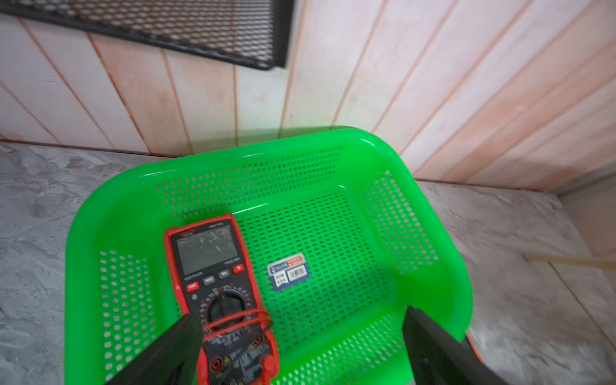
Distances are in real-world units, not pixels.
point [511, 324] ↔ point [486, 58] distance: 0.375 metres.
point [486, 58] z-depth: 0.250 metres.
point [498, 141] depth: 0.367 metres.
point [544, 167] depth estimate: 0.438 metres.
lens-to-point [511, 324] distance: 0.346 metres.
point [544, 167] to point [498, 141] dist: 0.178 metres.
